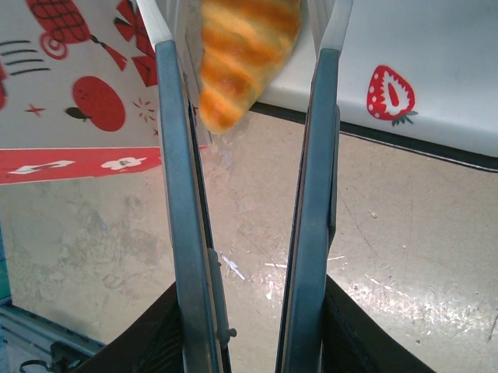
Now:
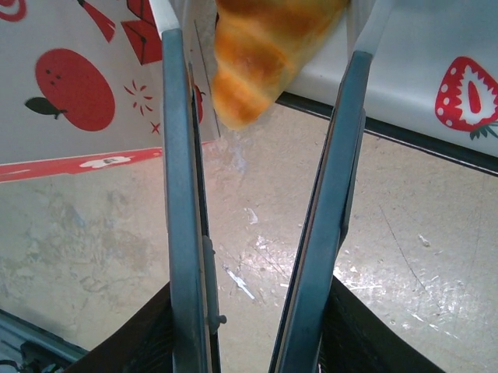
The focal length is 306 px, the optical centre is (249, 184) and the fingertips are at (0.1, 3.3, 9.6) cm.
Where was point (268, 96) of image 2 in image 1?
[240, 108]
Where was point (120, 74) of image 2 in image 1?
[130, 93]
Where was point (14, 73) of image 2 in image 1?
[58, 92]
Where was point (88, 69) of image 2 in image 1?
[107, 90]
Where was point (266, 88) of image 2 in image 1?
[238, 102]
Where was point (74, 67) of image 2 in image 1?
[97, 88]
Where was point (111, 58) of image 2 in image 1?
[124, 82]
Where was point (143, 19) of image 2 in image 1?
[148, 54]
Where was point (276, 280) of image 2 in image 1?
[261, 261]
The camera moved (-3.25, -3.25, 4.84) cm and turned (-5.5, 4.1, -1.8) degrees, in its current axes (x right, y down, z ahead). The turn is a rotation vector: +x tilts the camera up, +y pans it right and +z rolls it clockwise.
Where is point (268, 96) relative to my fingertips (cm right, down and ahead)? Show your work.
In image 1: (240, 108)
Lens distortion: small
With the camera's turn undone = (240, 108) rotated by (5.5, -4.1, 1.8) degrees = (220, 75)
Shift in x = 220 − 268 = -48 px
Pixels from centre = 220 − 249 = -29 px
Depth = (focal length × move right − pixels from centre × move ahead) / shift = (306 × (-3.25) − (-29) × 4.84) / (-48) = (-994.5 − (-140.36)) / (-48) = -854.14 / (-48) = 17.8 cm
Right of the camera = (x − centre x) × depth / focal length = (268 − 249) × 17.8 / 306 = 1.1 cm
Down from the camera = (y − centre y) × depth / focal length = (96 − 184) × 17.8 / 306 = -5.1 cm
From the fingertips = (right, down, depth) − fingertips = (1.1, -5.1, 17.8) − (0.1, 3.3, 9.6) = (1.0, -8.4, 8.2) cm
Between the fingers? no
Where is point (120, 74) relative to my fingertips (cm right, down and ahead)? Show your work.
In image 1: (130, 93)
Lens distortion: small
With the camera's turn undone = (130, 93) rotated by (5.5, -4.1, 1.8) degrees = (103, 52)
Shift in y = 52 − 74 = -22 px
Pixels from centre = 52 − 184 = -132 px
Depth = (focal length × move down − pixels from centre × move ahead) / shift = (306 × (-3.25) − (-132) × 4.84) / (-22) = (-994.5 − (-638.88)) / (-22) = -355.62 / (-22) = 16.2 cm
Right of the camera = (x − centre x) × depth / focal length = (120 − 249) × 16.2 / 306 = -6.8 cm
Down from the camera = (y − centre y) × depth / focal length = (74 − 184) × 16.2 / 306 = -5.8 cm
From the fingertips = (right, down, depth) − fingertips = (-6.8, -5.8, 16.2) − (0.1, 3.3, 9.6) = (-6.9, -9.1, 6.6) cm
Between the fingers? no
